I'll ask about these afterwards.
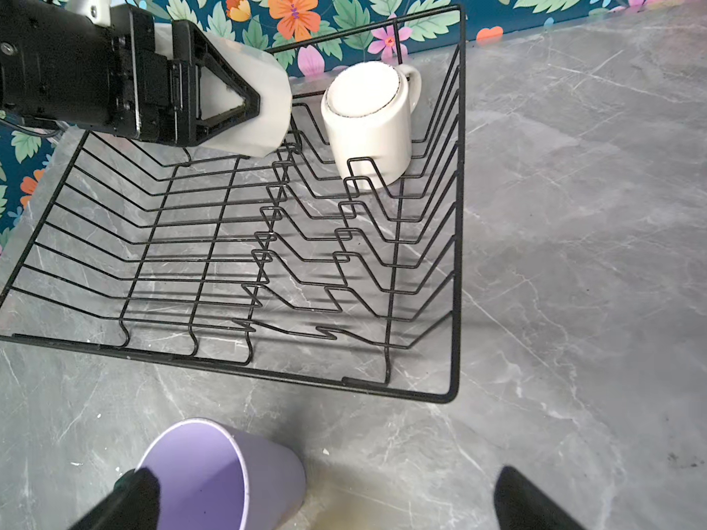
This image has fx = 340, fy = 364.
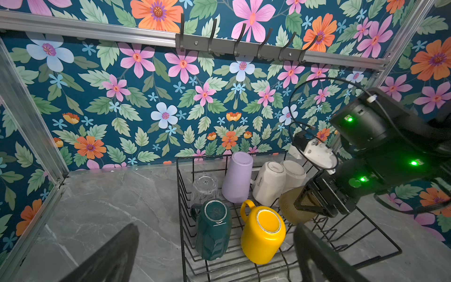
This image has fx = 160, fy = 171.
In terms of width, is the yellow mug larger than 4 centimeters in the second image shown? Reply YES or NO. YES
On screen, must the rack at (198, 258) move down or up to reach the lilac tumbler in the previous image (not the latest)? Down
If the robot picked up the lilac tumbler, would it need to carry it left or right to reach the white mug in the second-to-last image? Right
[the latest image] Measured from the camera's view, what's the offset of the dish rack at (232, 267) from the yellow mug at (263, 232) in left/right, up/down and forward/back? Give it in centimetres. 5.7 centimeters left, 10.4 centimeters down, 5.2 centimeters forward
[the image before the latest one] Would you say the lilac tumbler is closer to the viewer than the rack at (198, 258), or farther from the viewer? Closer
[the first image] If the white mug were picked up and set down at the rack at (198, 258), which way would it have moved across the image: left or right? Left
